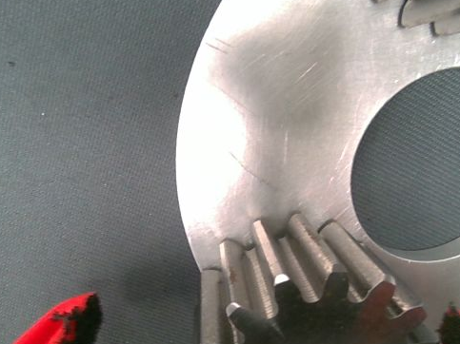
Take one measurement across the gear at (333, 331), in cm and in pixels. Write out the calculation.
Actual size ≈ 4.8 cm
Endpoints: (198, 331), (430, 331)
Size in pixels = 430 - 198 = 232 px
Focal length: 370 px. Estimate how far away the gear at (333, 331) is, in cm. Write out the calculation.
Depth = focal length · actual size / size in pixels = 370 · 4.8 / 232 = 7.7 cm
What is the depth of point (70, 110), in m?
0.09
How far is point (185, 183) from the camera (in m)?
0.09
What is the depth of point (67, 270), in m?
0.10
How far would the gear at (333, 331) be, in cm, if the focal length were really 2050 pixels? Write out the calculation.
Depth = focal length · actual size / size in pixels = 2050 · 4.8 / 232 = 42.4 cm
